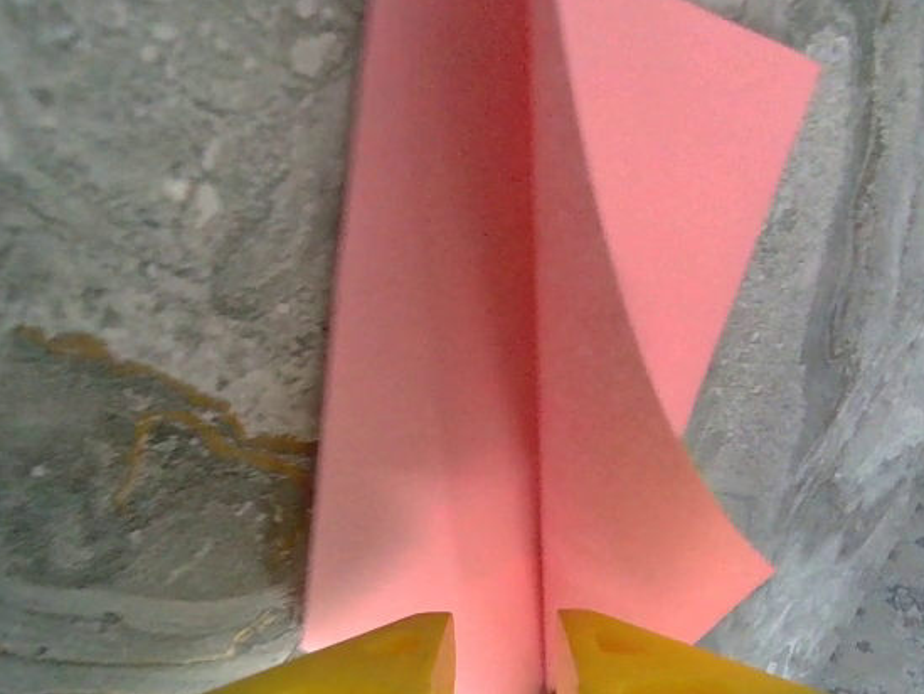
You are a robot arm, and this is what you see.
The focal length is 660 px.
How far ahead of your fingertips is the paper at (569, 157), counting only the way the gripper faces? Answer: 3.3 centimetres forward.
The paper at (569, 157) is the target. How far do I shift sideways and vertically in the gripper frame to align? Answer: 0.9 centimetres right, 6.2 centimetres up.
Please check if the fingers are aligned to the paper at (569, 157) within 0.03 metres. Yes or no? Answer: No
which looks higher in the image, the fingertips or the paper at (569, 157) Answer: The paper at (569, 157).
